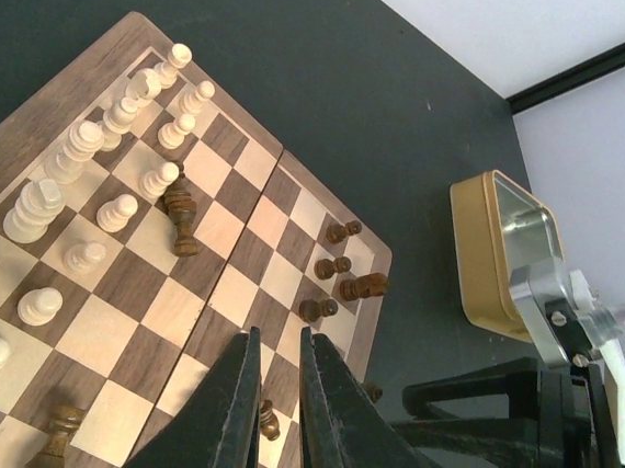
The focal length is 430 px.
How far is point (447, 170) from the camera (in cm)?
57.2
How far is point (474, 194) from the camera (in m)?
0.523
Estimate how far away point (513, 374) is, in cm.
23.4
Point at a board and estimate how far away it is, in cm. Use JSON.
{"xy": [144, 324], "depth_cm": 22.9}
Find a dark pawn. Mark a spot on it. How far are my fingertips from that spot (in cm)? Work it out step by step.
Where the fingertips would meet: pixel (282, 356), depth ≈ 9.6 cm
Dark pawn: pixel (325, 267), depth ≈ 31.7 cm
Ahead = object depth − fingertip depth = 31.7 − 9.6 = 22.1 cm
Right of the fingertips ≈ 3.3 cm
Down from the fingertips ≈ 1.1 cm
Distance = √(ahead² + right² + down²) = √(22.1² + 3.3² + 1.1²) = 22.4 cm
